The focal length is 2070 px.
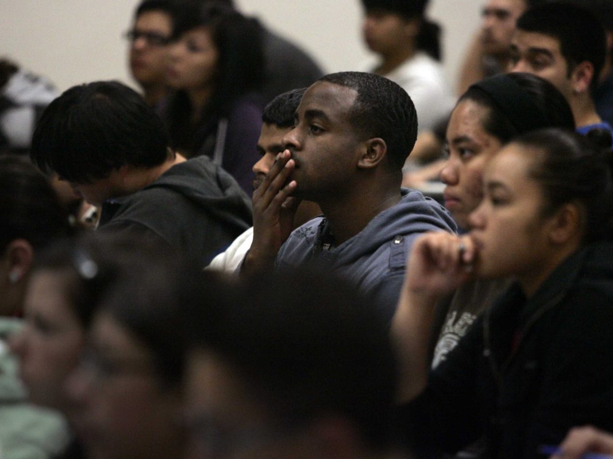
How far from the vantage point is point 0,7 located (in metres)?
12.8

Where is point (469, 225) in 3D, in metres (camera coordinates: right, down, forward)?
(0.29, -0.01, 3.72)

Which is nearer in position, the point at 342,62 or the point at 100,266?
the point at 100,266

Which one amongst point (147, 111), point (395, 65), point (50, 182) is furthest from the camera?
point (395, 65)

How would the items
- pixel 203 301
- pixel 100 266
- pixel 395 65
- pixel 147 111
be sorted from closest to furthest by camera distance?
pixel 203 301, pixel 100 266, pixel 147 111, pixel 395 65

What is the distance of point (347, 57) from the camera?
534 inches

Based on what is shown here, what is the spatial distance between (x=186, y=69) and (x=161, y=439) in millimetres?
5163

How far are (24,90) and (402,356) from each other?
21.8ft

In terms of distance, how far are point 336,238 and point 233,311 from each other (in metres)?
2.68

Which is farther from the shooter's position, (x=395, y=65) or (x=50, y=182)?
(x=395, y=65)

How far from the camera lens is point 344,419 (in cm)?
218

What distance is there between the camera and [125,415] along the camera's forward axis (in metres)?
2.71

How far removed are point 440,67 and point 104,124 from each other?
15.5 feet

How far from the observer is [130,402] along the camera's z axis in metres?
2.72

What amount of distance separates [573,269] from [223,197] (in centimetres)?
241

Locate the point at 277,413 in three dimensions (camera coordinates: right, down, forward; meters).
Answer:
(-0.03, 0.19, 2.18)

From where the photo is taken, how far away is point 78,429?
2928 millimetres

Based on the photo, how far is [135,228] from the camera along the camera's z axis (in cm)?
541

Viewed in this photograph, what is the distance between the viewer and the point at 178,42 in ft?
26.3

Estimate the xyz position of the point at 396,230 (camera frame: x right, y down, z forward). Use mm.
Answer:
(201, 3, 4637)

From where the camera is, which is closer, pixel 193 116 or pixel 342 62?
pixel 193 116

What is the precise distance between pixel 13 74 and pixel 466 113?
18.0 feet

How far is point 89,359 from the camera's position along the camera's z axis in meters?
2.85
